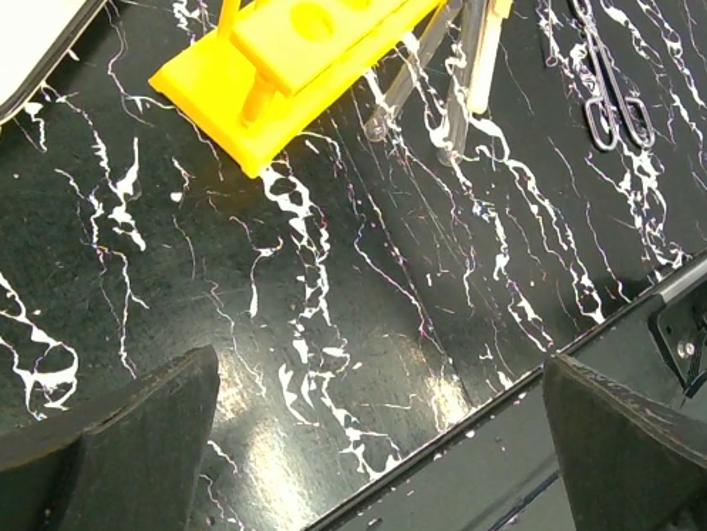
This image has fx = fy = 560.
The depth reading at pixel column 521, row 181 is 42.0 cm.
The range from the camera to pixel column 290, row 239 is 33.7 cm.
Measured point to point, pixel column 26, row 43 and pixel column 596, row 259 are 39.9 cm apart.
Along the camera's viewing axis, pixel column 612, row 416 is 10.2 cm out.
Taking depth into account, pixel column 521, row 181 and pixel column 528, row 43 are 12.9 cm apart.
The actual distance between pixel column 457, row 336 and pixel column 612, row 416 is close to 26.3 cm.
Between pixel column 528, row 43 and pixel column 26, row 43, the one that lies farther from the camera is pixel column 528, row 43.
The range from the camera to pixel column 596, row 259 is 43.0 cm.
